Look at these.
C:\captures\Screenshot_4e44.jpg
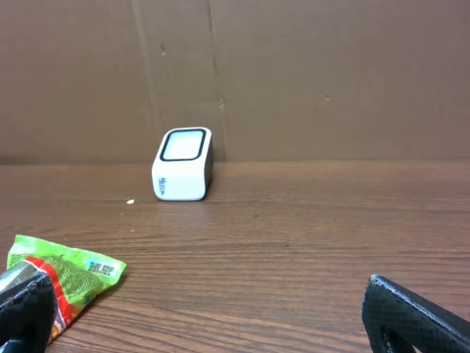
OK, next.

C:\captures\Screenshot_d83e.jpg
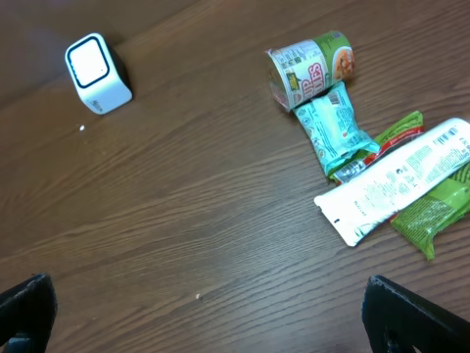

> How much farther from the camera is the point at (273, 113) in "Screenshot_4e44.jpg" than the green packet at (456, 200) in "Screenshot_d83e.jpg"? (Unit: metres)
0.233 meters
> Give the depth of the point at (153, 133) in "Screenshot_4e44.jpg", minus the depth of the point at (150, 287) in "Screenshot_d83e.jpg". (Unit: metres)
0.183 meters
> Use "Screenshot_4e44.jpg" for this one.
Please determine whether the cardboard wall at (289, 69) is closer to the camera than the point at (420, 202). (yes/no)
No
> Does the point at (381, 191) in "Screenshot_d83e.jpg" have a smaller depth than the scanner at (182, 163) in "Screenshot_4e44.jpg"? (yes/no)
Yes
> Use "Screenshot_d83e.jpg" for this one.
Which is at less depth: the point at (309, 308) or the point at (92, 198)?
The point at (309, 308)
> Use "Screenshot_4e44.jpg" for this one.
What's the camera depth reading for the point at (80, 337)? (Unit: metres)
~0.299 meters
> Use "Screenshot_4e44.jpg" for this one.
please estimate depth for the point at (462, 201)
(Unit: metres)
~0.462 meters
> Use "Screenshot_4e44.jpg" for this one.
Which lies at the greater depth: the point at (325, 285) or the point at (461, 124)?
The point at (461, 124)
